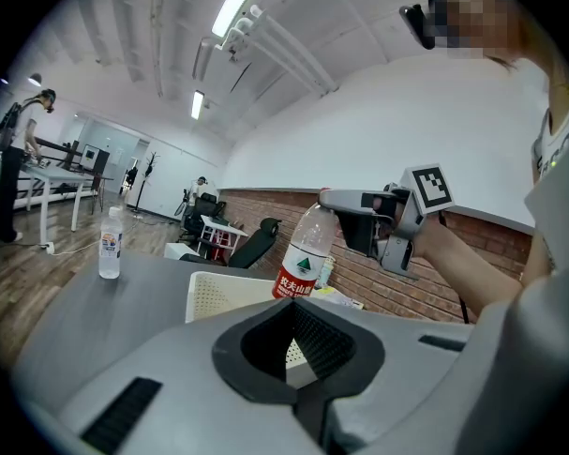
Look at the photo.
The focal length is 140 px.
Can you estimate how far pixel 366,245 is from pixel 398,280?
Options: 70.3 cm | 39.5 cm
70.3 cm

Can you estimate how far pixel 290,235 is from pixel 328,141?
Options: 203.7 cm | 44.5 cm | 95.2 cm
95.2 cm

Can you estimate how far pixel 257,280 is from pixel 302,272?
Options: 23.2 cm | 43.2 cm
23.2 cm

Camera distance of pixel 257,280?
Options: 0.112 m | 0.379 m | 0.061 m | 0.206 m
0.379 m

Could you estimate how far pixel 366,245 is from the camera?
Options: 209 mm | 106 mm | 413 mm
209 mm

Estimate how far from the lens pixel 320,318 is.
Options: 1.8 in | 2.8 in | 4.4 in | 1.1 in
2.8 in

